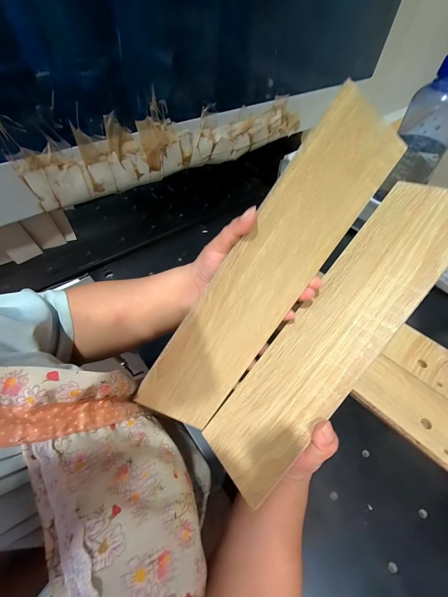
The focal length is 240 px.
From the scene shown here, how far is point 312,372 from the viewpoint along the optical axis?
0.823ft

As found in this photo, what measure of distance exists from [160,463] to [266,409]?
116 mm

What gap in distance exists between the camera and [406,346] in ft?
1.373

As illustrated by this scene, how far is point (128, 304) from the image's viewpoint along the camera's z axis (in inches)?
10.73

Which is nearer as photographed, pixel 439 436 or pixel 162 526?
pixel 162 526

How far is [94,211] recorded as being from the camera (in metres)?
0.672

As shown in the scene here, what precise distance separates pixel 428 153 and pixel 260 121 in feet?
1.096

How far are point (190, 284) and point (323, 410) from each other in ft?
0.610

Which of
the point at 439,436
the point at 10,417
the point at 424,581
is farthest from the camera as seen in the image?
the point at 439,436

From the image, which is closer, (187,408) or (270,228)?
(270,228)

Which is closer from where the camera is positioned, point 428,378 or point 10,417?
point 10,417

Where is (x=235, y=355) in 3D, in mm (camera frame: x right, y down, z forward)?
(13, 64, 270)

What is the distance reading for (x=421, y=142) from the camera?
0.440m

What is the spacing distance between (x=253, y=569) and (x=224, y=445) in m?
0.101

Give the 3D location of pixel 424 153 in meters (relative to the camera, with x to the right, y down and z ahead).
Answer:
(0.377, -0.273, 0.453)

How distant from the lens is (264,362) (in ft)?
0.922

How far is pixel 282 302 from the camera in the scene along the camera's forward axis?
0.261m

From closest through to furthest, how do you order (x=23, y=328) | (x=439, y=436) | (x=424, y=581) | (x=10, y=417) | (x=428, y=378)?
(x=10, y=417), (x=23, y=328), (x=424, y=581), (x=439, y=436), (x=428, y=378)

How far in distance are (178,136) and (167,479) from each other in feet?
1.696

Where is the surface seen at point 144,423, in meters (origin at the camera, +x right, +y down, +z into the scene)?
(-0.082, 0.128, 0.246)

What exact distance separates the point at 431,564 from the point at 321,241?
39.9 centimetres

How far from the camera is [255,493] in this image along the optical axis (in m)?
0.234

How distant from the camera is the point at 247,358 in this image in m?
0.272
